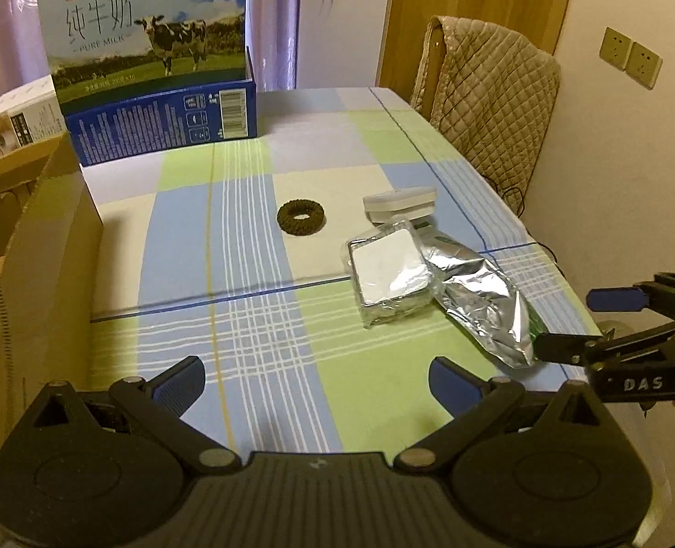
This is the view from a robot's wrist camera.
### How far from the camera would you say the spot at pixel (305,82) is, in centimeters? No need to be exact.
Depth: 119 centimeters.

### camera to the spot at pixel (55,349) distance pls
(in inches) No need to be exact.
It's about 7 inches away.

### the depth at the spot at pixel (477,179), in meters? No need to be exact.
That's 0.46 meters.

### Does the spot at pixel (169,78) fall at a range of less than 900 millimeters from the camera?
yes

